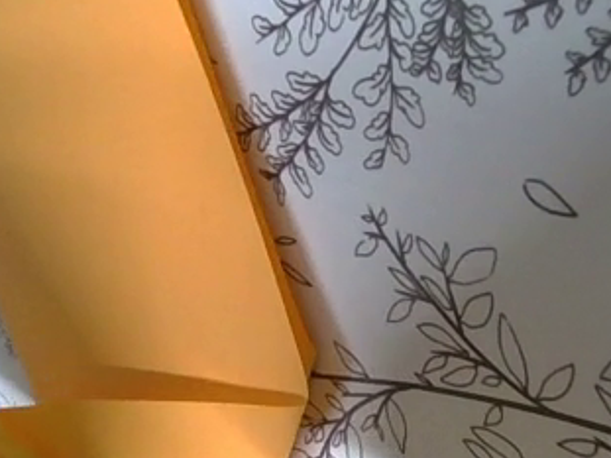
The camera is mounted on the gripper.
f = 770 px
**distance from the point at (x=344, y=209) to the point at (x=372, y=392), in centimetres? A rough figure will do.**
Estimated: 2 cm.

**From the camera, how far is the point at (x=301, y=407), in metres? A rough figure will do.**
I'd estimate 0.10 m.

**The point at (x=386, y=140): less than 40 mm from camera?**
no

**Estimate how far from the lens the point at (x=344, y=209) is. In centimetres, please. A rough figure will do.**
That's 9 cm.

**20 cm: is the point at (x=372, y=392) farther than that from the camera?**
no

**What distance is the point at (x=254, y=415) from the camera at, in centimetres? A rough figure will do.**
I'd estimate 11 cm.

